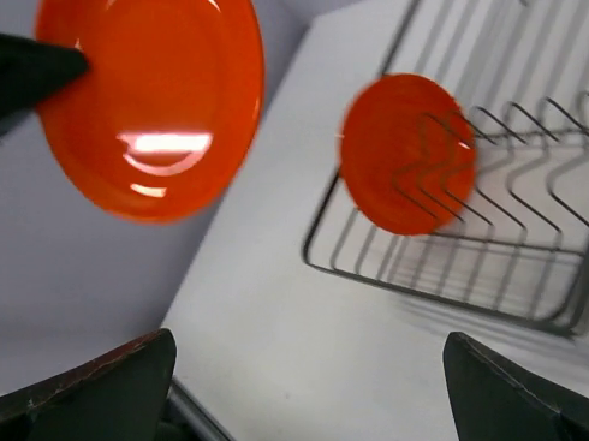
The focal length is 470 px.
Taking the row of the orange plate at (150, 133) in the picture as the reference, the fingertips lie below it.
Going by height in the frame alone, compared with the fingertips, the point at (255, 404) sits lower.
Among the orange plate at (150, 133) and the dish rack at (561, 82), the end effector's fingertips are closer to the orange plate.
